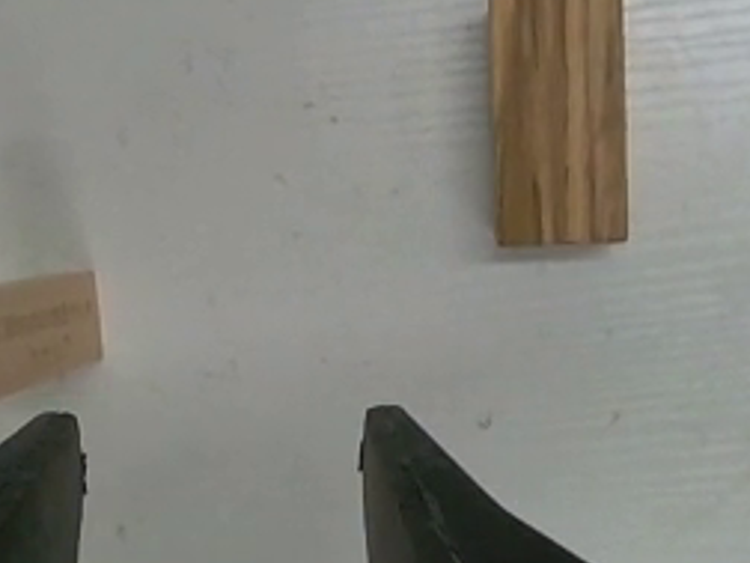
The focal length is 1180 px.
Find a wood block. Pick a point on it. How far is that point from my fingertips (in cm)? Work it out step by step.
Where the fingertips would meet: pixel (220, 435), depth ≈ 14.9 cm
Wood block: pixel (558, 37), depth ≈ 26.5 cm
Ahead = object depth − fingertip depth = 26.5 − 14.9 = 11.6 cm
Right of the fingertips ≈ 7.2 cm
Down from the fingertips ≈ -7.4 cm
Straight-line distance = √(ahead² + right² + down²) = √(11.6² + 7.2² + (-7.4)²) = 15.5 cm
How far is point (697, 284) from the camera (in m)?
0.290
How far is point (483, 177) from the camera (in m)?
0.300
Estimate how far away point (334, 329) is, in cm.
31.1
